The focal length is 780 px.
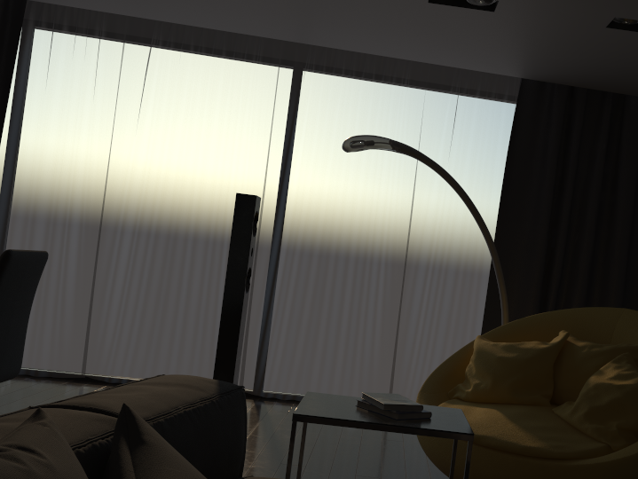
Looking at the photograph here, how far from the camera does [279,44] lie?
586 centimetres

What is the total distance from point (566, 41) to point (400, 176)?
1772mm

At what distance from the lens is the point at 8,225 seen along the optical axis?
19.1 feet

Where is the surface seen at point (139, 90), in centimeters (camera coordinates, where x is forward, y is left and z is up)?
(586, 127, 106)

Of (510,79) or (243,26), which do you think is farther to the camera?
(510,79)

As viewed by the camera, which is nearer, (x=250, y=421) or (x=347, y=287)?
(x=250, y=421)

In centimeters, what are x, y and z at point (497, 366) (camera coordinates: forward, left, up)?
(397, -92, -66)

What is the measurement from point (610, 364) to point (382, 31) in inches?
95.6

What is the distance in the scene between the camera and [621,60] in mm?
4591

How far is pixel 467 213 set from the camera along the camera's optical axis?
5.79 m

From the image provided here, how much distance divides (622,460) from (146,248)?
12.5ft

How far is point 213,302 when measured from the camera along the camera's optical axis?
5.82 m

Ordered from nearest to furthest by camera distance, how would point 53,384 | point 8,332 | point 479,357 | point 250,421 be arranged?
point 8,332 → point 479,357 → point 250,421 → point 53,384

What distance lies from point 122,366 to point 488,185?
2995 mm

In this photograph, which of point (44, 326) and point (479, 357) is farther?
point (44, 326)

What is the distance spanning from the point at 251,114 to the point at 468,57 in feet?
5.49

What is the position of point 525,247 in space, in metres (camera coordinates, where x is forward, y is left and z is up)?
(5.48, -1.48, -0.06)

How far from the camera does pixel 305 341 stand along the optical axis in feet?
19.1

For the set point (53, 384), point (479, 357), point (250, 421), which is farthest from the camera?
point (53, 384)

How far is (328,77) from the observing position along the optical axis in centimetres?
588

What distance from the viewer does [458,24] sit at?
443cm

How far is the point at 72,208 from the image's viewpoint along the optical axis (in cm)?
577

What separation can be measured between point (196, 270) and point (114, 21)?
185 centimetres
